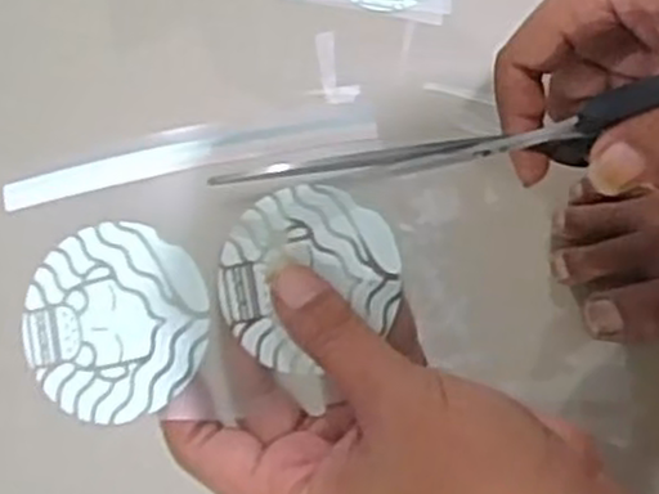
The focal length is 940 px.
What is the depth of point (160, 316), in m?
0.336
